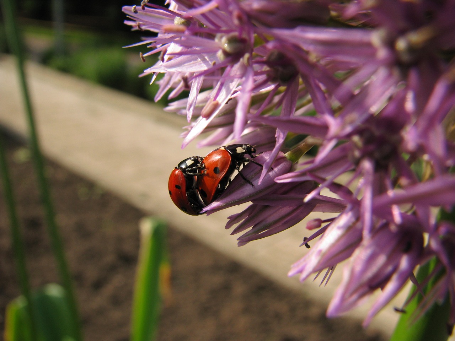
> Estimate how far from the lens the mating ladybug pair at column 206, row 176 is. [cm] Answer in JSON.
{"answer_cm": 7.1}
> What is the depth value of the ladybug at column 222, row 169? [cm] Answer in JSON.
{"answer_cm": 7.1}
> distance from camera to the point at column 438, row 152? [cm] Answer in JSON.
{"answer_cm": 4.9}
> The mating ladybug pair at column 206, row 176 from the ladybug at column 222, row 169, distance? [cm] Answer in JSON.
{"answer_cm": 0.2}
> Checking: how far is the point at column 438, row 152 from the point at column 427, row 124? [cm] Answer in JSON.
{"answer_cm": 0.2}
